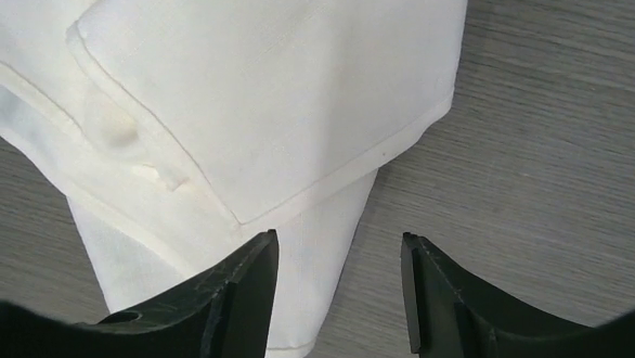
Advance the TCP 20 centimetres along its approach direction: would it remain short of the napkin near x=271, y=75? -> No.
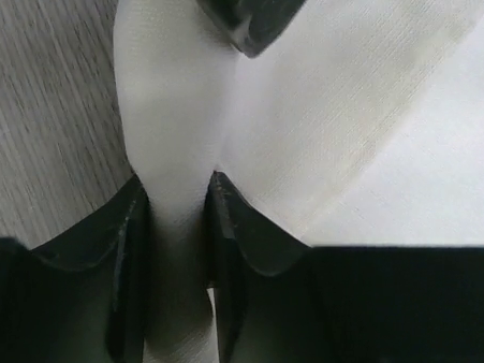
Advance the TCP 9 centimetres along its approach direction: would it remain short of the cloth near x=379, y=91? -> No.
